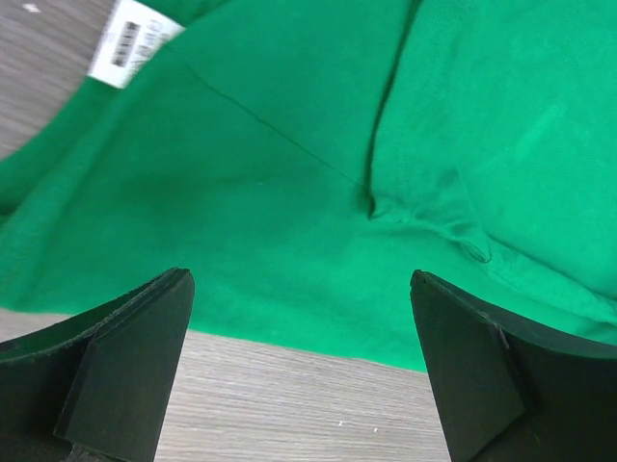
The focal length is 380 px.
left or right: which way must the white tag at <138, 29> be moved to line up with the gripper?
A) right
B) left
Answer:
A) right
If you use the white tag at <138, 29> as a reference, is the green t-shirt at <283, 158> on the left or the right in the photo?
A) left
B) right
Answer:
B) right
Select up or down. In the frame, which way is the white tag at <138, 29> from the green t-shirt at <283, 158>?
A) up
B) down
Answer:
A) up
